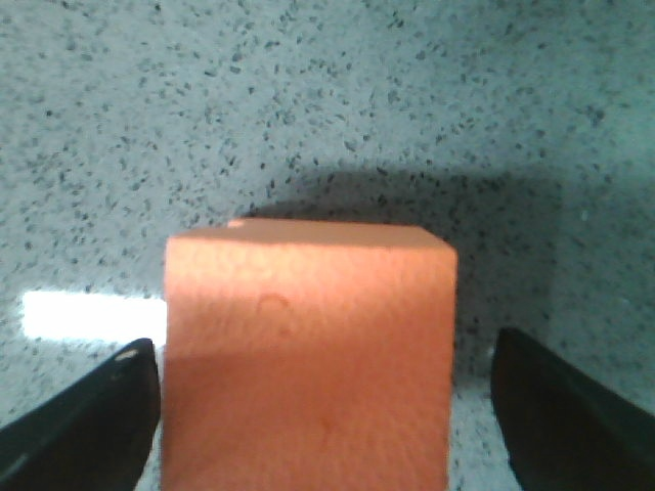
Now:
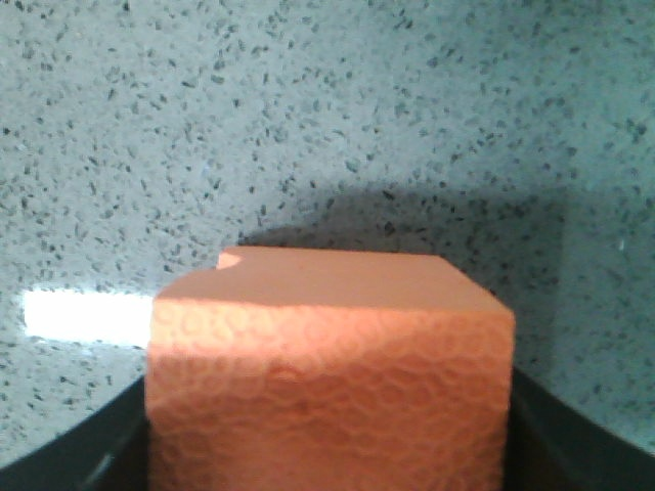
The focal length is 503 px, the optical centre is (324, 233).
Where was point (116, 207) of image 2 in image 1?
[143, 180]
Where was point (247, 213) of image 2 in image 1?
[258, 186]
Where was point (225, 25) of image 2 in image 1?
[243, 22]
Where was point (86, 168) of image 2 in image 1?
[118, 146]
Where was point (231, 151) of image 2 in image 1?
[245, 132]
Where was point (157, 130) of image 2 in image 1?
[181, 113]
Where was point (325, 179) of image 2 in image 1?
[327, 157]
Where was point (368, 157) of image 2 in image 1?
[365, 137]
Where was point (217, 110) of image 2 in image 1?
[234, 96]
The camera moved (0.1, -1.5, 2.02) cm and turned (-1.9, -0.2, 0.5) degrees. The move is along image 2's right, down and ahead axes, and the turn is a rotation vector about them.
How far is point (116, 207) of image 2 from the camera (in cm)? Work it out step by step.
In image 1: (143, 180)
Lens distortion: small
With the camera's turn undone = (143, 180) rotated by (1.9, 0.2, -0.5) degrees = (144, 165)
Parallax in y = 165 - 207 = -42 px
Pixels from centre = 165 - 233 = -68 px
Depth = (focal length × move down - pixels from centre × move ahead) / parallax = (503 × (-1.5) - (-68) × 2.02) / (-42) = (-754.5 - (-137.36)) / (-42) = -617.14 / (-42) = 14.7 cm
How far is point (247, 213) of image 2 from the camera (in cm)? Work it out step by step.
In image 1: (258, 186)
Lens distortion: small
With the camera's turn undone = (258, 186) rotated by (1.9, 0.2, -0.5) degrees = (259, 170)
Parallax in y = 170 - 213 = -43 px
Pixels from centre = 170 - 233 = -63 px
Depth = (focal length × move down - pixels from centre × move ahead) / parallax = (503 × (-1.5) - (-63) × 2.02) / (-43) = (-754.5 - (-127.26)) / (-43) = -627.24 / (-43) = 14.6 cm
